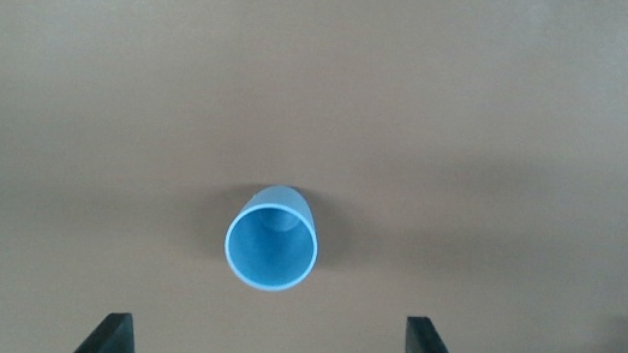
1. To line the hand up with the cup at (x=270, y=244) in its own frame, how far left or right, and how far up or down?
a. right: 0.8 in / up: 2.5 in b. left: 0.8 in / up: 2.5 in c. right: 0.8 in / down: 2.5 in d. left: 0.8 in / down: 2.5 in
d
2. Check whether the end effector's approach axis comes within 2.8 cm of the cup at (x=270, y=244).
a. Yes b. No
b
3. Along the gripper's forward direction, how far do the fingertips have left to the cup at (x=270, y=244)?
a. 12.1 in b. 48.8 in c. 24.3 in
a
